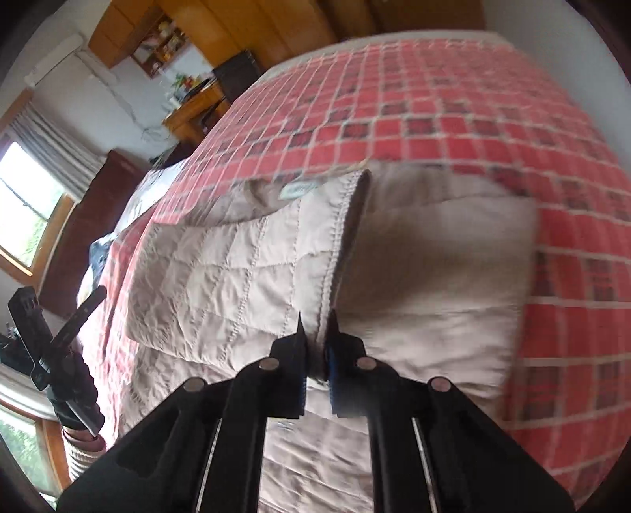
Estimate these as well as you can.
The distance separating the bedspread at (454,126) and the spot at (452,332) is roughly 271 millimetres.
The real-world distance between the spot at (409,300) and the spot at (459,236) is approximately 59 millimetres.
Measured point to point, the spot at (498,144) and the spot at (274,381) are 333 millimetres apart.
Along the camera's viewing axis, the bedspread at (454,126) is 255 millimetres out.
